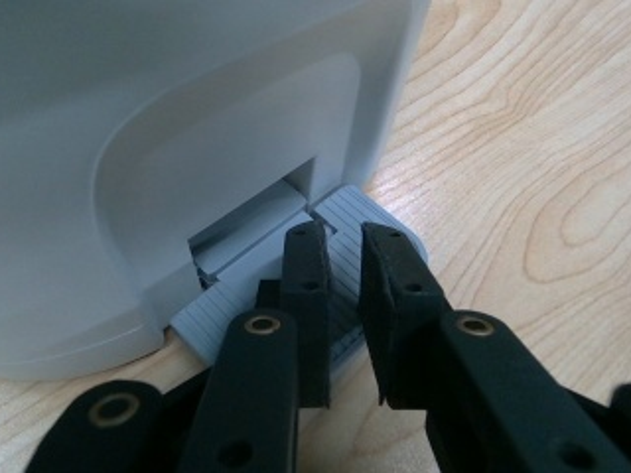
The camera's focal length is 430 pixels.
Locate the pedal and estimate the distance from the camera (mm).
<239, 296>, 97 millimetres

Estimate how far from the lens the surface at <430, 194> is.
153 millimetres.

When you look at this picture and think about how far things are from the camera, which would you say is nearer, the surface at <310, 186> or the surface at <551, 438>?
The surface at <551, 438>.

